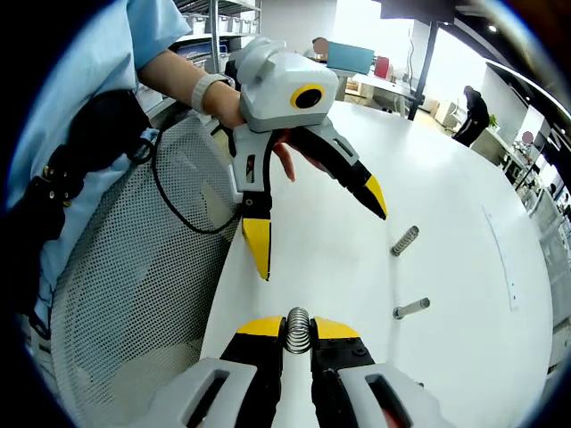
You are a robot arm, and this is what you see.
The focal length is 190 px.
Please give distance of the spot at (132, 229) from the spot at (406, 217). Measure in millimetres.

Looks like 390 millimetres.

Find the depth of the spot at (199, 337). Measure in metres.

About 0.200 metres from the camera.

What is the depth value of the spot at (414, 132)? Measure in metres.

Depth: 0.511 metres.

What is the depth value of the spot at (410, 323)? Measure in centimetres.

18.6 centimetres from the camera.

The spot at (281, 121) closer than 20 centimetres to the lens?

yes

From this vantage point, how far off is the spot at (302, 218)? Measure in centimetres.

The spot at (302, 218) sits about 27.1 centimetres away.

